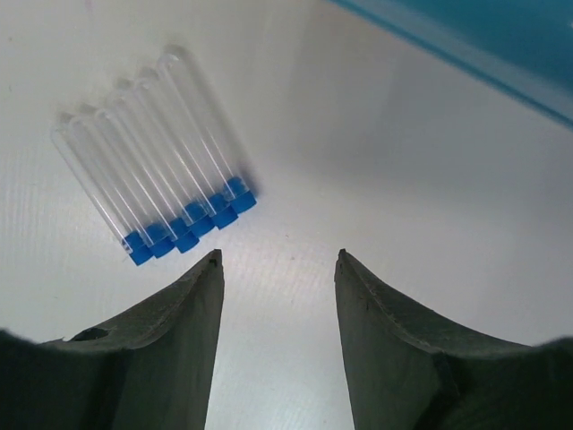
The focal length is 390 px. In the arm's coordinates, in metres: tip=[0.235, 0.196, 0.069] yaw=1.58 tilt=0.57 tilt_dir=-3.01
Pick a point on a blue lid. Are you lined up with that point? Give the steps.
Blue lid: at (223, 219)
Spot straight below the gripper: (288, 211)
Offset right in the image ≈ -0.034 m
Offset up in the image ≈ -0.004 m
Image right, in the arm's axes = (cos(yaw), sin(yaw)) = (cos(1.58), sin(1.58)) = (-0.009, 1.000)
Image up, in the arm's axes = (-sin(yaw), cos(yaw)) = (-1.000, -0.009)
Move = offset right * image right + offset up * image up = -0.034 * (-0.009, 1.000) + (-0.004) * (-1.000, -0.009) = (0.004, -0.034) m
New position = tip + move = (0.235, 0.196) + (0.004, -0.034) = (0.239, 0.162) m
Length of the move = sqrt(0.004^2 + (-0.034)^2) = 0.034 m
Lined up (within 0.02 m)? 0.034 >= 0.02, so no
